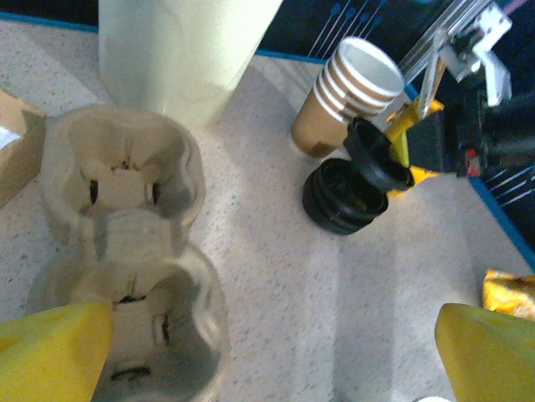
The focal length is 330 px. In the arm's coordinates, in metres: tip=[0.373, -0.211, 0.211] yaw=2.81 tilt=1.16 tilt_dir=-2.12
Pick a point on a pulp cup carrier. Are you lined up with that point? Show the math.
Pulp cup carrier: at (126, 252)
Spot straight below the gripper: (173, 378)
Error right in the picture: about -0.044 m
Error up in the picture: about 0.063 m
Picture right, in the arm's axes = (cos(yaw), sin(yaw)) = (cos(2.81), sin(2.81)) = (-0.946, 0.326)
Picture up, in the arm's axes = (-sin(yaw), cos(yaw)) = (-0.326, -0.946)
Move = error right * picture right + error up * picture up = -0.044 * (-0.946, 0.326) + 0.063 * (-0.326, -0.946) = (0.021, -0.074) m
Goal = tip + move = (0.373, -0.211) + (0.021, -0.074) = (0.394, -0.285) m
Distance to move = sqrt(0.021^2 + (-0.074)^2) = 0.077 m
Lined up (within 0.02 m)? 0.077 >= 0.02, so no
